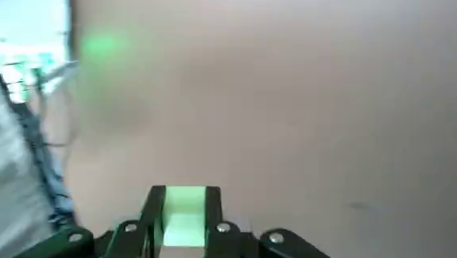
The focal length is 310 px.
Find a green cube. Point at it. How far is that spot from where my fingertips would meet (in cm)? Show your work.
Where the fingertips would meet: pixel (186, 202), depth ≈ 15.6 cm
Green cube: pixel (184, 224), depth ≈ 13.3 cm
Forward = object depth − fingertip depth = 13.3 − 15.6 = -2.3 cm
Right of the fingertips ≈ 0.0 cm
Down from the fingertips ≈ 0.2 cm
Straight-line distance = √(forward² + right² + down²) = √((-2.3)² + 0.0² + 0.2²) = 2.3 cm
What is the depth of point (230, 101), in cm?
32.2
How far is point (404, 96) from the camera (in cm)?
21.9
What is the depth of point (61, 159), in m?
0.62
